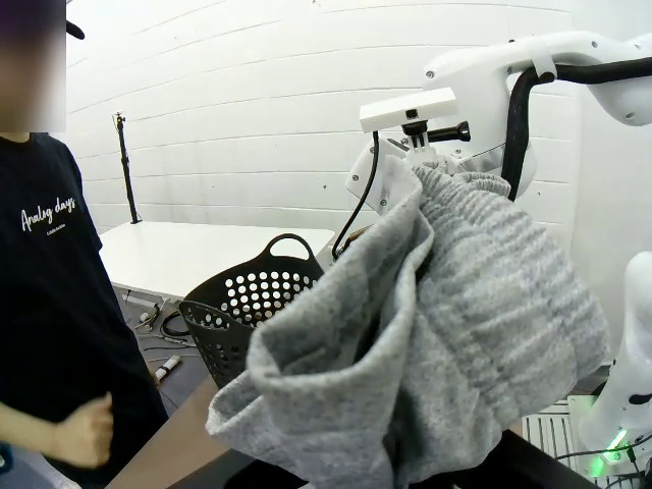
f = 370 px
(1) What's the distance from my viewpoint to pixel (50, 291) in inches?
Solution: 16.4 inches.
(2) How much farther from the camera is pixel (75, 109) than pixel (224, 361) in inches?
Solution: 69.0 inches.
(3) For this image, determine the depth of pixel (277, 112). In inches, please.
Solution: 71.2 inches.
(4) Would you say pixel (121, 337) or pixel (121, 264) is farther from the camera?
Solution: Pixel (121, 264).
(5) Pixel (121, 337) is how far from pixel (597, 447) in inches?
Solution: 36.4 inches.
